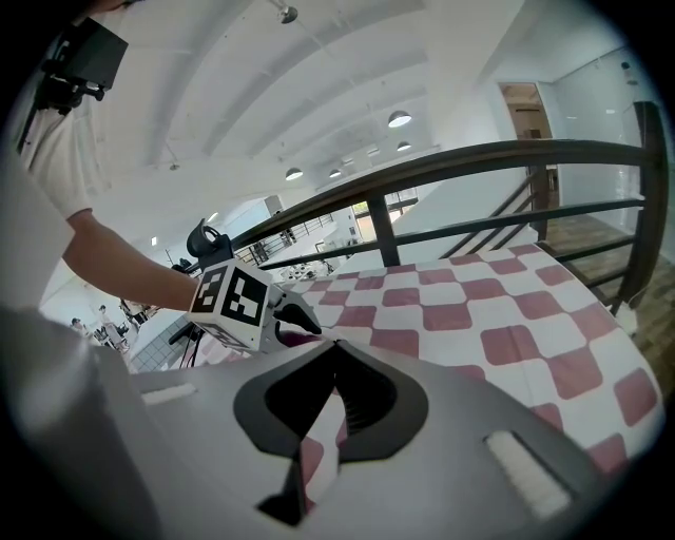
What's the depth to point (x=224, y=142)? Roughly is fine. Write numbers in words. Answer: two hundred eighty-nine centimetres
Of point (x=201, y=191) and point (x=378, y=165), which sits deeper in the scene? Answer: point (x=378, y=165)
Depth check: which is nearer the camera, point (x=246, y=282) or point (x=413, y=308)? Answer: point (x=246, y=282)
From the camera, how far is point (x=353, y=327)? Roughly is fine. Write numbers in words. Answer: thirty-two centimetres
